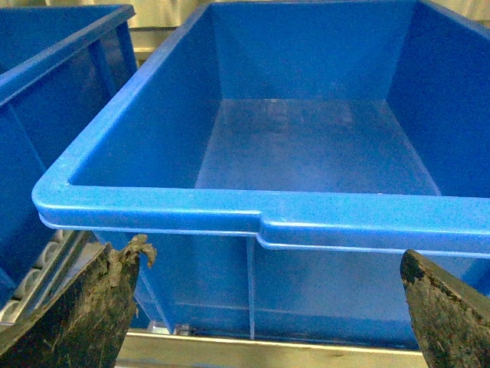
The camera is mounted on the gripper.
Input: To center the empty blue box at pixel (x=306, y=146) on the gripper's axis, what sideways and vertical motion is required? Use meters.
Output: 0.087 to the right, 0.114 down
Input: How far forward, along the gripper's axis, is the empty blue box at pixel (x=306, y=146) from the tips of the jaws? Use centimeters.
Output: 36.9
